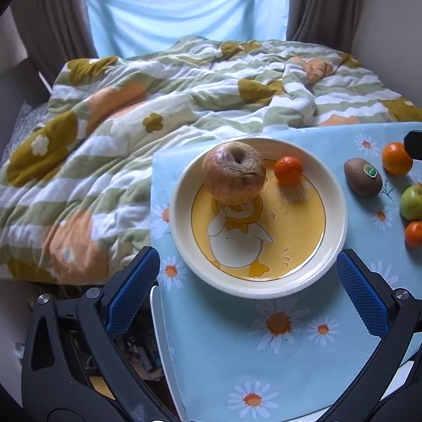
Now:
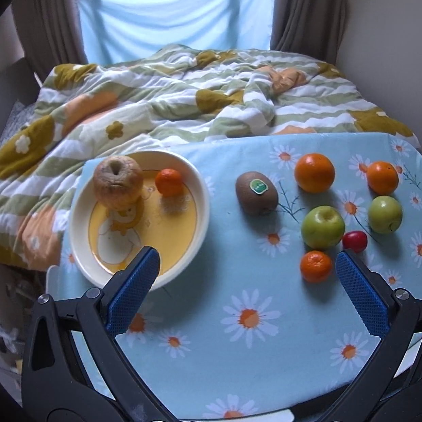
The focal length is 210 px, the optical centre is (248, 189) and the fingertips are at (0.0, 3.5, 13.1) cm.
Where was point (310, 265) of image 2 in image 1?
[416, 233]
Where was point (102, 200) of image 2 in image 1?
[228, 194]
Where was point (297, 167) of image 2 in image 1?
[384, 154]
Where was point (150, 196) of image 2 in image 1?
[264, 187]
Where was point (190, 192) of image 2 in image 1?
[308, 180]
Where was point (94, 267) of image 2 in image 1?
[219, 275]
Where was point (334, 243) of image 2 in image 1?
out of view
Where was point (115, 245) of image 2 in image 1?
[237, 245]
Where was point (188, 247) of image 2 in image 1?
[323, 234]
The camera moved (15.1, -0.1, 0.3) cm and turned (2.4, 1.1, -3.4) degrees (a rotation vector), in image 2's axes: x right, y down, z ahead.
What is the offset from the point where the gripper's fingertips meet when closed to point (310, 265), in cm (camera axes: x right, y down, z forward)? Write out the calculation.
Same point in image 1: (416, 233)
Lens distortion: too large to triangulate
Depth by eye ≈ 20.8 cm
Right of the camera ≈ 6.7 cm
Down from the camera ≈ 8.2 cm
Offset = (right, down, depth) - fingertips = (6.7, 8.2, 20.8) - (0.0, 3.5, 13.1) = (6.7, 4.7, 7.7) cm
Would the fingertips close on that exact spot? no
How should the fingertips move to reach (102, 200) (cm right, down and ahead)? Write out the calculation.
Same point in image 1: (228, 194)
Lens distortion: too large to triangulate
Depth by eye ≈ 20.7 cm
Right of the camera ≈ -17.6 cm
Down from the camera ≈ 1.4 cm
Offset = (right, down, depth) - fingertips = (-17.6, 1.4, 20.7) - (0.0, 3.5, 13.1) = (-17.6, -2.1, 7.6) cm
Would the fingertips close on that exact spot? no
